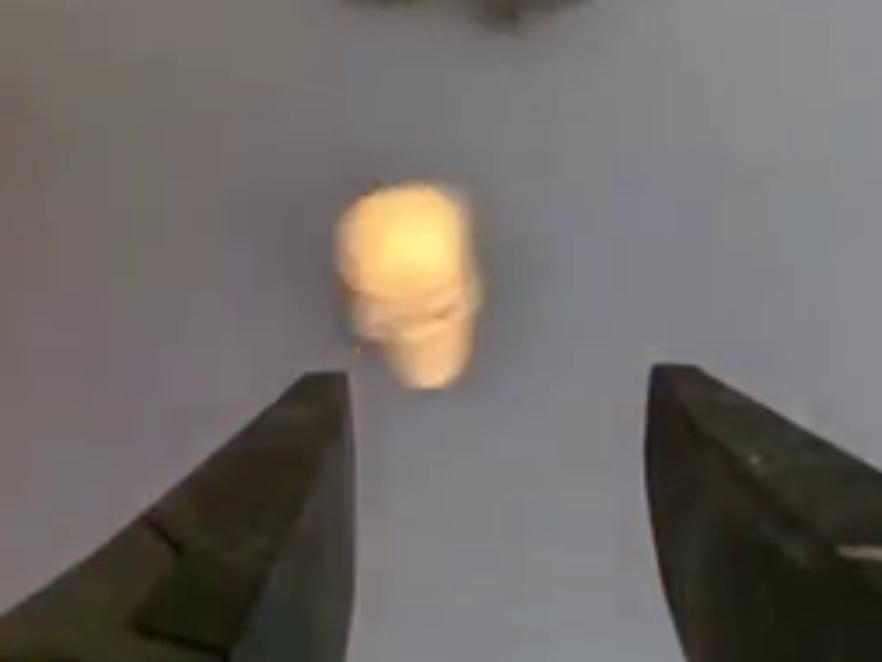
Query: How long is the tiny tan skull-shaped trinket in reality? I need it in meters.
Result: 0.025
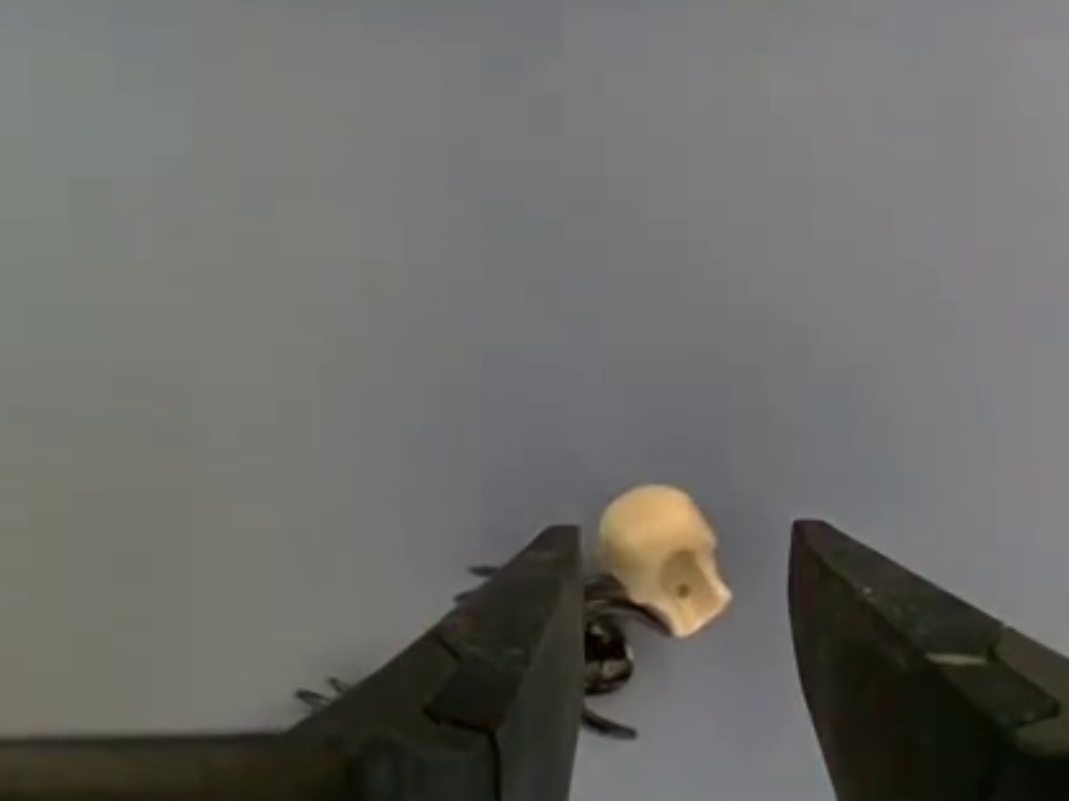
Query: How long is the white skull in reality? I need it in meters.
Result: 0.023
